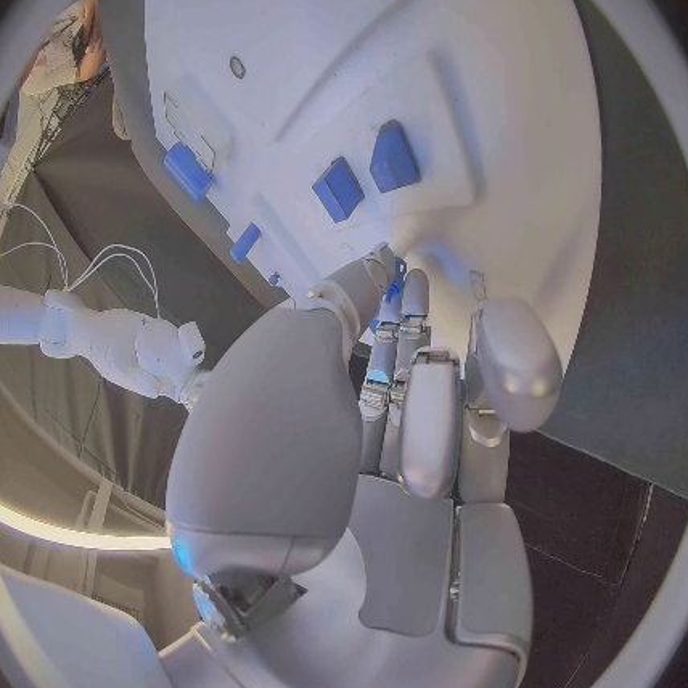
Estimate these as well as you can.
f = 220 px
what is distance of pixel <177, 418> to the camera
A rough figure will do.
About 1018mm.
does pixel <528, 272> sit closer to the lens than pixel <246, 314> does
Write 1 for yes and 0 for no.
1
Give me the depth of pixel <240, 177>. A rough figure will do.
179mm or so.
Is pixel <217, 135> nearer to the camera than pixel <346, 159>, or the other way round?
Looks like pixel <346, 159>.
